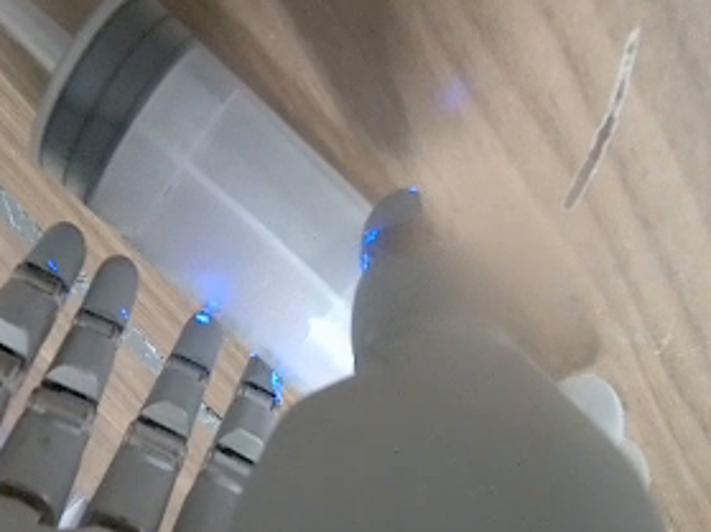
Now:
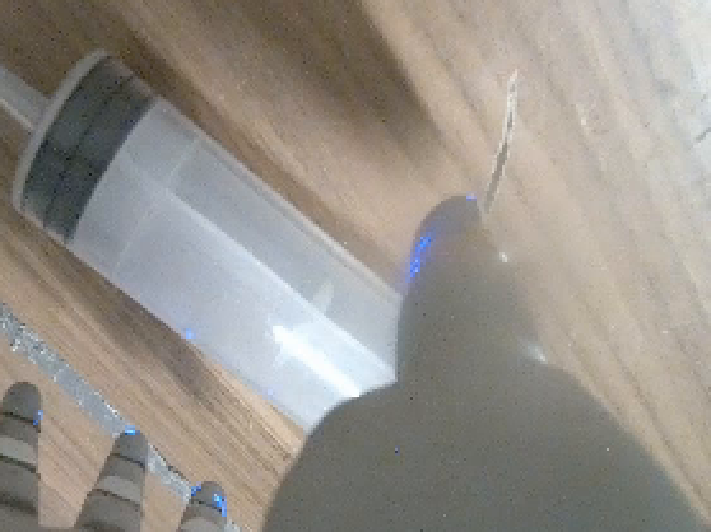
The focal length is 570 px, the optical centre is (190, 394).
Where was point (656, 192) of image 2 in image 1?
out of view
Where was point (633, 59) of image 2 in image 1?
out of view
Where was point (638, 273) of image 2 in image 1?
out of view
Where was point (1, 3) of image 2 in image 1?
out of view
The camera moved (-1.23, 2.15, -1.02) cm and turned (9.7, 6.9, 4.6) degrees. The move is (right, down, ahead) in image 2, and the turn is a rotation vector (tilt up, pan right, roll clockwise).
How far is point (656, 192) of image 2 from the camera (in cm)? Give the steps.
Same point in image 1: out of view, so can't triangulate
Depth by eye ≈ 14.4 cm
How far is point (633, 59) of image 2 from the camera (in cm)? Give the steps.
Same point in image 1: out of view, so can't triangulate
Depth by eye ≈ 12.9 cm
